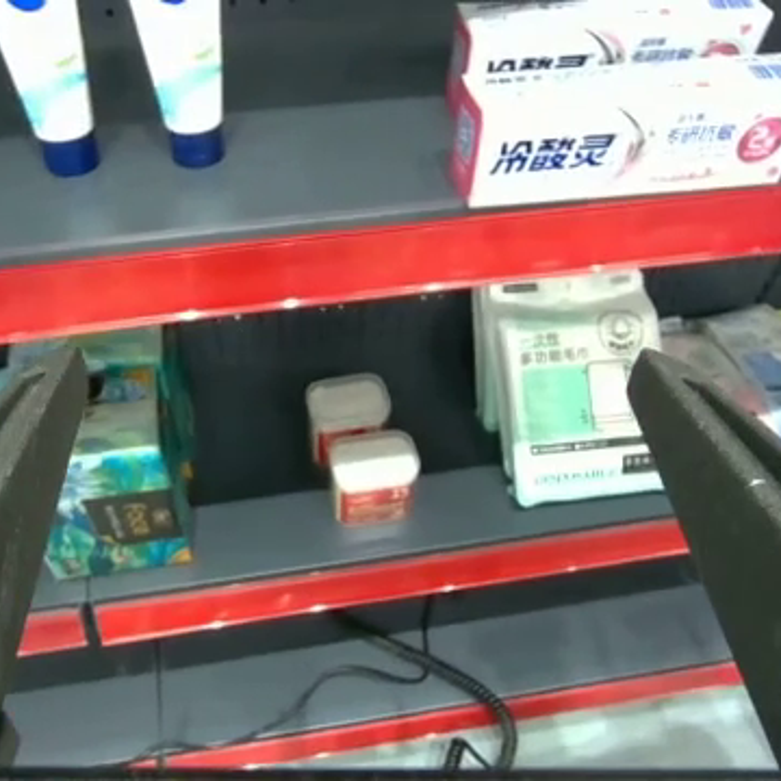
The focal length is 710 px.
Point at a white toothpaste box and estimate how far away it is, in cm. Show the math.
Position in the image: (684, 126)
Edge pixels: (635, 69), (645, 192)
Apparent size = sqrt((645 - 635)^2 + (192 - 69)^2) = 123 px
True size ≈ 6.7 cm
Depth = focal length * true size / apparent size = 710 * 6.7 / 123 = 38.7 cm
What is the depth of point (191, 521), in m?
0.701
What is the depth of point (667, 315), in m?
0.884
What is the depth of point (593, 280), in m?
0.743
